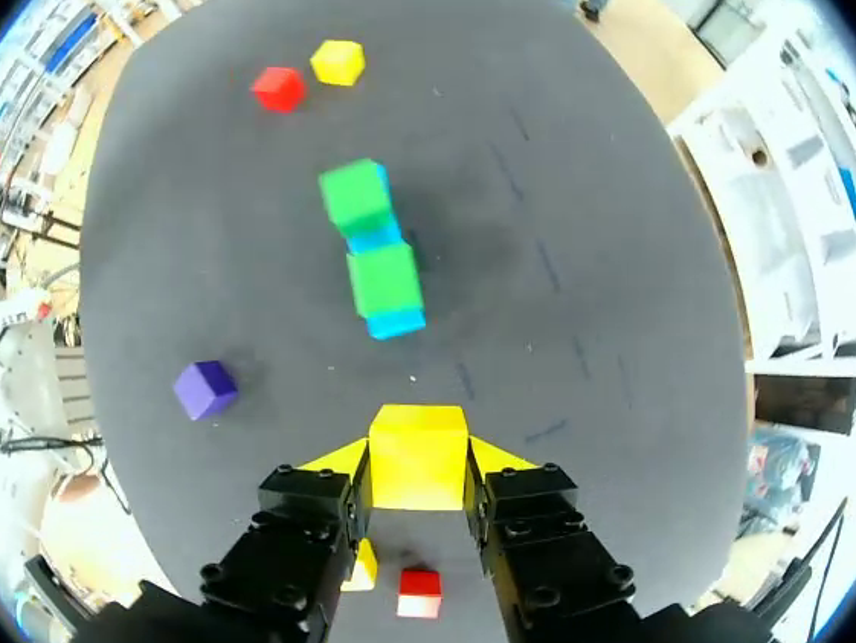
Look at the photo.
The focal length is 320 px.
Input: Does the green cube at [383, 275] measure less than 70 millimetres in width?
Output: Yes
Input: If we moved the red cube at [278, 87] instead of the camera, which way sideways would it need to go to be horizontally centred in the photo?
Output: right
Input: For the red cube at [278, 87] to reach the green cube at [383, 275], which vertical direction in the image does it need to move?
Output: down
Input: Looking through the camera, how would the red cube at [278, 87] have to move, left/right, up/down and forward/back, to end up at the small yellow cube at [339, 60]? [millimeters] Positive means right and down and forward.
Output: [48, -26, 4]
